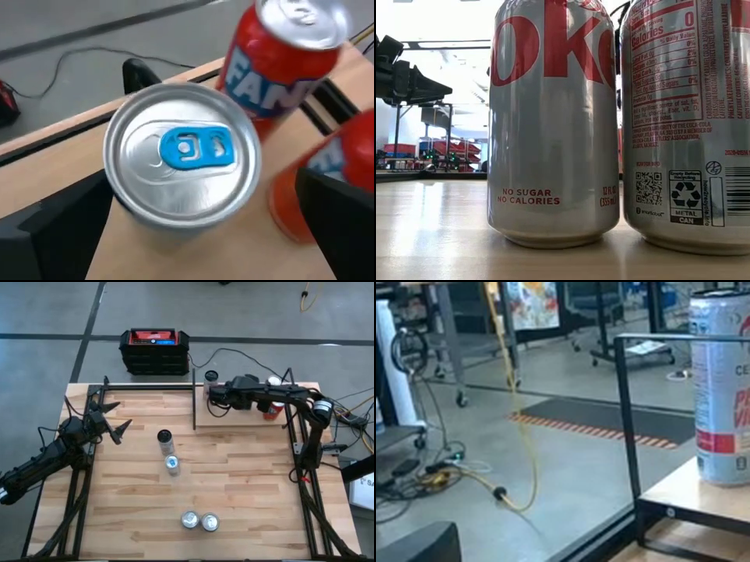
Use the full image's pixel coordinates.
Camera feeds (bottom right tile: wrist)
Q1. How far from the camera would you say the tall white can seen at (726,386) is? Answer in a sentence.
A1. Along the camera's viewing axis, the tall white can seen at (726,386) is 0.42 m out.

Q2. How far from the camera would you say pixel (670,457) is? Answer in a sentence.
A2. Along the camera's viewing axis, pixel (670,457) is 2.50 m out.

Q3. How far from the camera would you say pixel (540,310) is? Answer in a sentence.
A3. Along the camera's viewing axis, pixel (540,310) is 5.80 m out.

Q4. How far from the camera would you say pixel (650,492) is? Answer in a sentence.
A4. Along the camera's viewing axis, pixel (650,492) is 0.46 m out.

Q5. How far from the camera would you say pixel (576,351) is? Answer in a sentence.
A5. Along the camera's viewing axis, pixel (576,351) is 5.64 m out.

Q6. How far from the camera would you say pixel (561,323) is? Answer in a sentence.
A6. Along the camera's viewing axis, pixel (561,323) is 5.99 m out.

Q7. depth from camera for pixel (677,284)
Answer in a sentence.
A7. Relative to the camera, pixel (677,284) sits at a depth of 4.86 m.

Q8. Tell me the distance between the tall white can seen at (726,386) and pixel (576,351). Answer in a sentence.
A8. The vector from the tall white can seen at (726,386) to pixel (576,351) has a length of 5.26 m.

